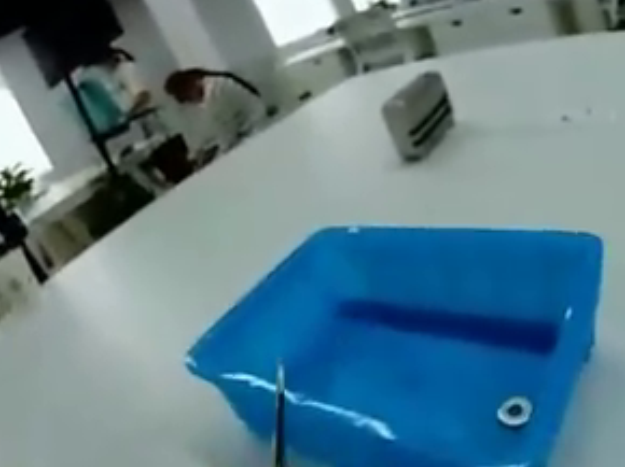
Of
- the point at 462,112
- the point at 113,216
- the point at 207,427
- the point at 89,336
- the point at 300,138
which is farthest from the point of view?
the point at 113,216

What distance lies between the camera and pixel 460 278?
221mm

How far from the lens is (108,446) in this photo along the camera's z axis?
9.63 inches

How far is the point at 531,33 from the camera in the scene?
214.0 centimetres

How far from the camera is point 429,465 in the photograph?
127 millimetres

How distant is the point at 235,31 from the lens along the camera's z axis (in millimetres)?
3912

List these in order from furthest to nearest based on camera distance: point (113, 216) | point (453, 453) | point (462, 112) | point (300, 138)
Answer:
1. point (113, 216)
2. point (300, 138)
3. point (462, 112)
4. point (453, 453)

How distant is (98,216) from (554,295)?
2.844 meters

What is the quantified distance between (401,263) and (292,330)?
0.235 ft

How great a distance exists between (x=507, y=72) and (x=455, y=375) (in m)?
0.647

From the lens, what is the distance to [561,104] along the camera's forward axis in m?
0.468

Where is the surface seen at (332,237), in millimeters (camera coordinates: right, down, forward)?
(12, 3, 266)

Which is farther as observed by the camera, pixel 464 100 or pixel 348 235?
pixel 464 100

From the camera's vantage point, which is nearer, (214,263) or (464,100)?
(214,263)

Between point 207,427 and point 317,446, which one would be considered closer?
point 317,446

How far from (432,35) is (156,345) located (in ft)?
8.914

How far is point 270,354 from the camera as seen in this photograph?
0.239 m

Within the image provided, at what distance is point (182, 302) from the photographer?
387 mm

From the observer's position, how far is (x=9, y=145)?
358.1 centimetres

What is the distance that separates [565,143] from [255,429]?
0.363 metres

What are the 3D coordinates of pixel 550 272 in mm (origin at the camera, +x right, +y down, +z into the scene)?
(107, 15, 184)

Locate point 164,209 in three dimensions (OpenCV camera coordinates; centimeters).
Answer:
(-24.0, -4.1, 71.6)

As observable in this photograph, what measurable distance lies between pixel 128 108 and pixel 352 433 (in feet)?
6.482
